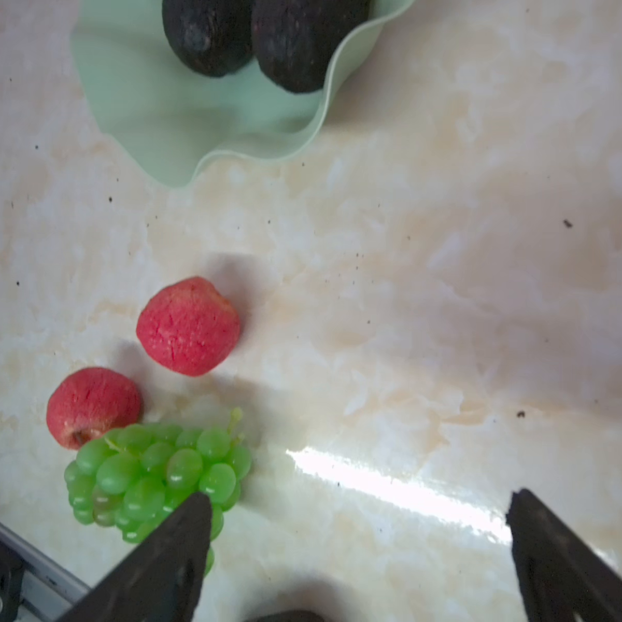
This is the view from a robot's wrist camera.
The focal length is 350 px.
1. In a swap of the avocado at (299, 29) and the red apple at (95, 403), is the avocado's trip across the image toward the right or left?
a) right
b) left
b
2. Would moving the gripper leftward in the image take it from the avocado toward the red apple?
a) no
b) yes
b
